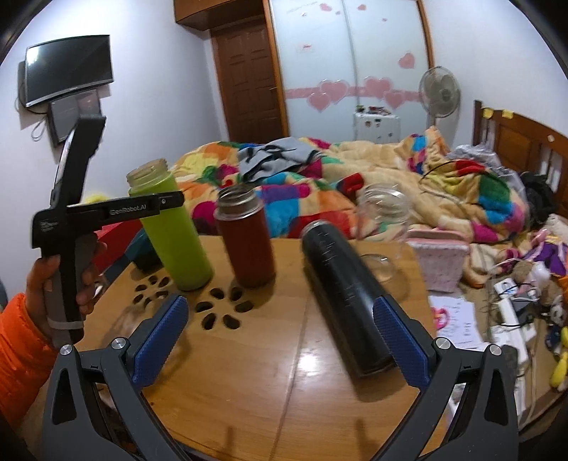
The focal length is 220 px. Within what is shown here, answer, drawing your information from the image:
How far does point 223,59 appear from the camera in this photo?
209.1cm

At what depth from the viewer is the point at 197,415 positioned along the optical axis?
5.82 inches

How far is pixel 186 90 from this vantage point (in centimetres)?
186.4

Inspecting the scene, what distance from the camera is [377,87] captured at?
5.127ft

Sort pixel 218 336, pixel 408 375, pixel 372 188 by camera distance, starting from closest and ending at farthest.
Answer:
pixel 408 375
pixel 218 336
pixel 372 188

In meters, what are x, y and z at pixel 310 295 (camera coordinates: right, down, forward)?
(0.040, 0.076, 0.270)

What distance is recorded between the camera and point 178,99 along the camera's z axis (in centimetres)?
176.8

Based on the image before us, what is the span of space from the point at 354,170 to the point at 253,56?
2464 millimetres

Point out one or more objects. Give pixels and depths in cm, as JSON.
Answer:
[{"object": "bench", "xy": [249, 372], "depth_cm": 18.9}, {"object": "cup", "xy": [170, 227], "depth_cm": 24.1}, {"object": "black flask", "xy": [344, 298], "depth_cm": 19.4}]

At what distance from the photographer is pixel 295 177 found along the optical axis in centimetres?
71.6

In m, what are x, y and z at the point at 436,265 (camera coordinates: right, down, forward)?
(0.348, 0.066, 0.391)

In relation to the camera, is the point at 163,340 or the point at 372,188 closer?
the point at 163,340

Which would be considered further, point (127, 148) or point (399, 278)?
point (127, 148)

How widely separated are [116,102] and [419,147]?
75.84 inches

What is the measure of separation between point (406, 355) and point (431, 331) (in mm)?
178

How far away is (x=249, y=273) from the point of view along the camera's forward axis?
27.8 centimetres

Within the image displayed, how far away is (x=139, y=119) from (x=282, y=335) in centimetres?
190.8

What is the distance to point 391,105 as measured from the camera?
162.8 cm
